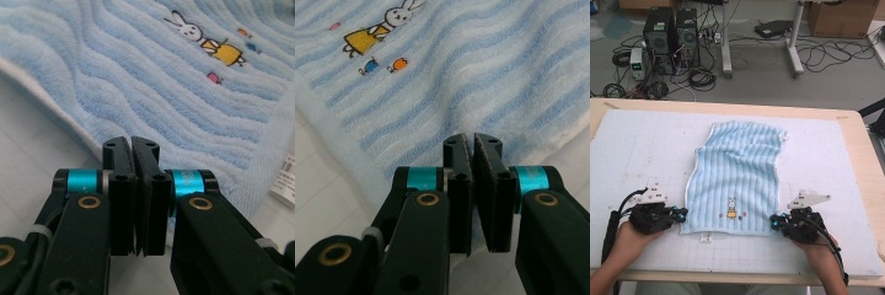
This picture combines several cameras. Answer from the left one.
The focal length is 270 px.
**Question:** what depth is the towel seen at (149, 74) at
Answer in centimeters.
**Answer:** The camera sees the towel seen at (149, 74) at a depth of 15.7 cm.

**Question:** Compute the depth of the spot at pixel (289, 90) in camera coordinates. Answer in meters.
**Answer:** Along the camera's viewing axis, the spot at pixel (289, 90) is 0.185 m out.

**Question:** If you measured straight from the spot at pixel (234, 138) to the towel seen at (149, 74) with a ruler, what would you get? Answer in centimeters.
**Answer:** A straight line from the spot at pixel (234, 138) to the towel seen at (149, 74) would be 5.8 cm long.

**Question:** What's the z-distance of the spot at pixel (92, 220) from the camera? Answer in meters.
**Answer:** In this image, the depth of the spot at pixel (92, 220) is roughly 0.060 m.

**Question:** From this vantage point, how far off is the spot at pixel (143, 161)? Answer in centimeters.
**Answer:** The z-distance from the camera to the spot at pixel (143, 161) is 8.5 cm.

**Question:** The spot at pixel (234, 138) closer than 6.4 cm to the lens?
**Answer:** No

